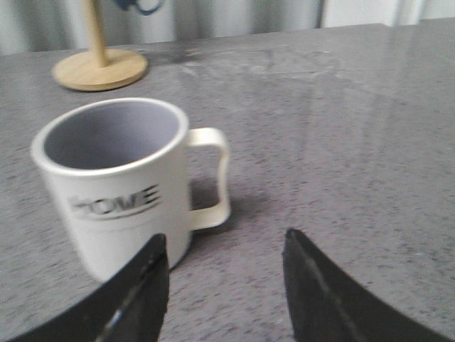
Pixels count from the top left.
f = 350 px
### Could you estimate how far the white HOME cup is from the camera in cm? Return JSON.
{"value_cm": 24.4}

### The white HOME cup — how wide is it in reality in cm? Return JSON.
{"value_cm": 10.6}

